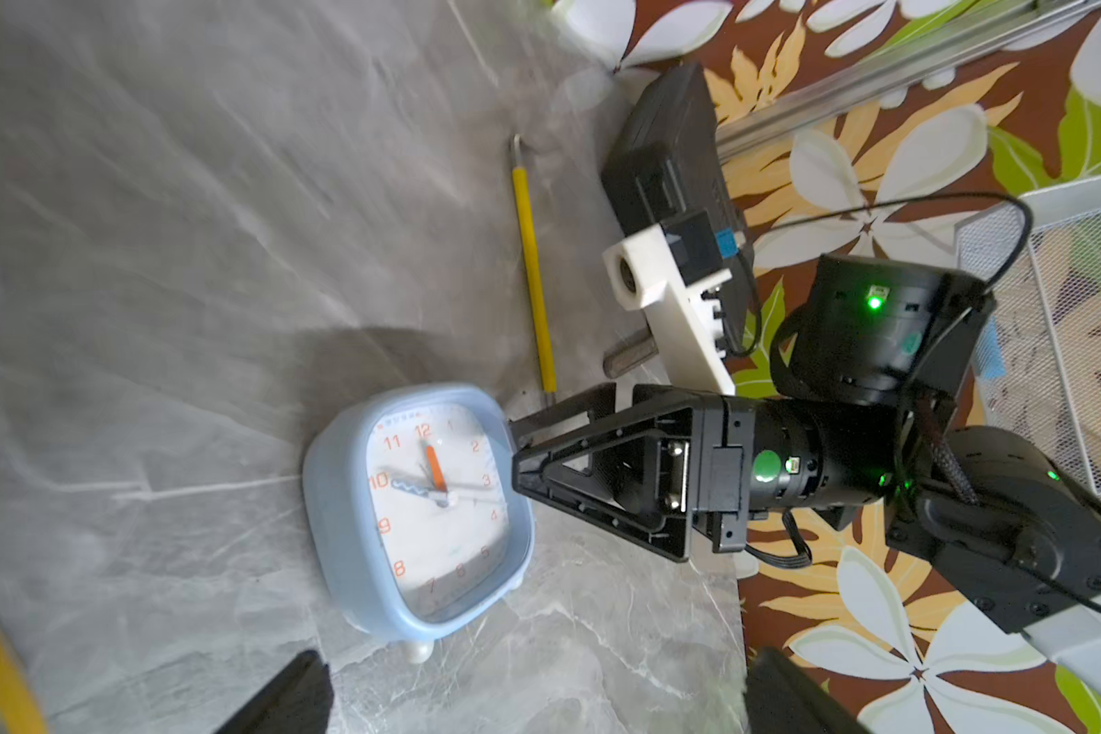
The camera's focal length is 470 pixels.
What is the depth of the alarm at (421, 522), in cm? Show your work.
True size ≈ 9.1 cm
Edges: (389, 392), (449, 635)
Apparent size = √((449 - 389)² + (635 - 392)²) = 250 px
Distance = focal length · true size / apparent size = 470 · 9.1 / 250 = 17.1 cm
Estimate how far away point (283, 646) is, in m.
0.18
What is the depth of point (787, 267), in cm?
63.1
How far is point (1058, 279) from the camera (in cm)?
47.4
